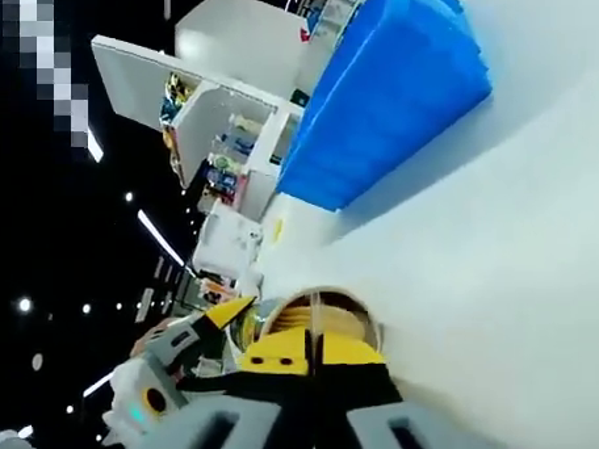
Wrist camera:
The spot at (305,239) appears at a camera distance of 411 millimetres.
The straight-line distance between the spot at (305,239) and the spot at (540,257) is 349 millimetres.
From the spot at (406,206) to the spot at (537,97) it is 111 millimetres.
